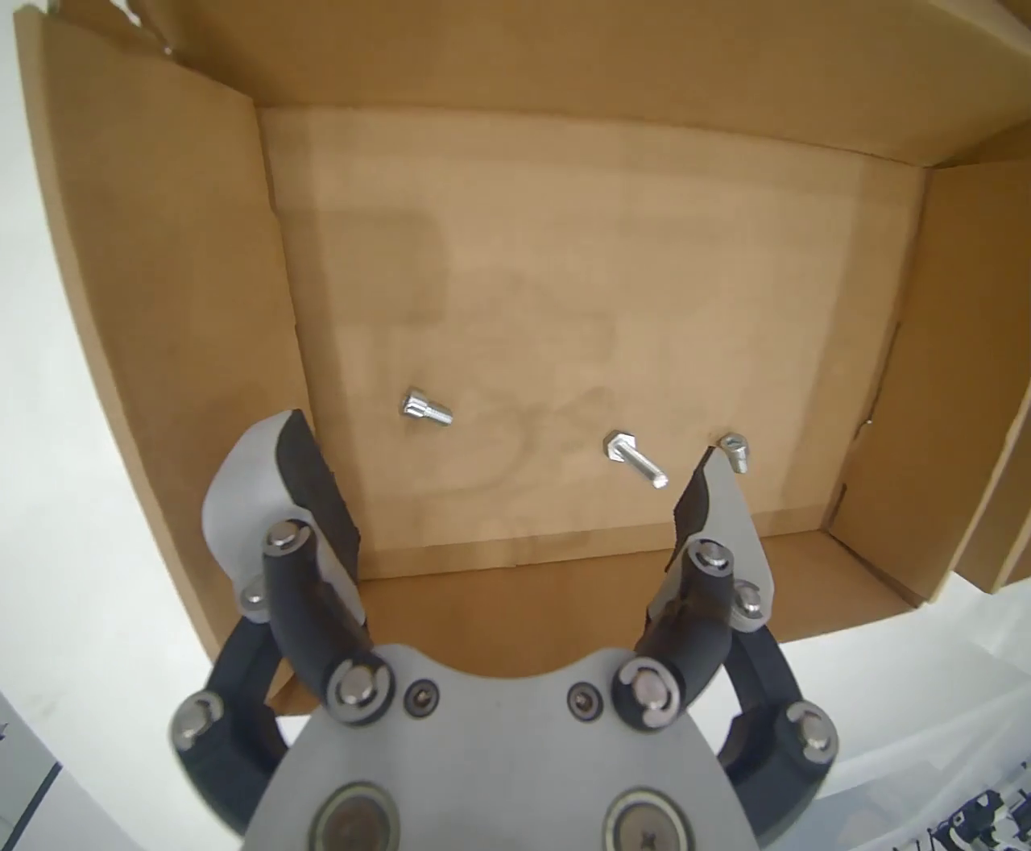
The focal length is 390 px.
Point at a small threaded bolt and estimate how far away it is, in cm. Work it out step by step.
Pixel: (416, 406)
Edge pixels: (402, 399), (452, 413)
Size in the image = sqrt((452 - 402)^2 + (413 - 399)^2) = 52 px
Physical size: about 2.2 cm
Distance = focal length * physical size / size in the image = 390 * 2.2 / 52 = 16.5 cm
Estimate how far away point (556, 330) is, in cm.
16.6
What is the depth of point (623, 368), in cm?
17.7
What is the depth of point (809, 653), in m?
0.289
